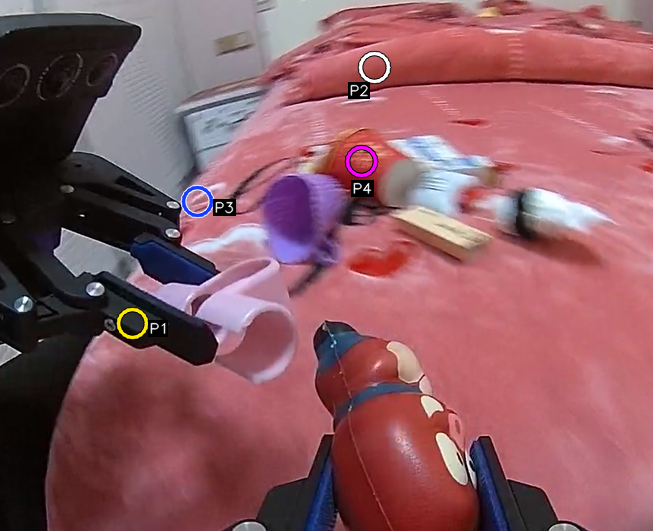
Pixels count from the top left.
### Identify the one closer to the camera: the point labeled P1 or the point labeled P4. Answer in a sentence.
Of the point labeled P1 and the point labeled P4, the shallower in depth is the point labeled P1.

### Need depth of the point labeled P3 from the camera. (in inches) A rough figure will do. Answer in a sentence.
The point labeled P3 appears at a camera distance of 21 inches.

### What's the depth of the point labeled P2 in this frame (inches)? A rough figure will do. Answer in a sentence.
Measured from the camera, the point labeled P2 is 38 inches away.

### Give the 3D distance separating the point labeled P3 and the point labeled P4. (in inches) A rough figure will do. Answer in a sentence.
From the point labeled P3 to the point labeled P4 it is 9 inches.

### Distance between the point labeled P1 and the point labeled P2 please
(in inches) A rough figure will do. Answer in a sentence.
The 3D distance between the point labeled P1 and the point labeled P2 comes to 37 inches.

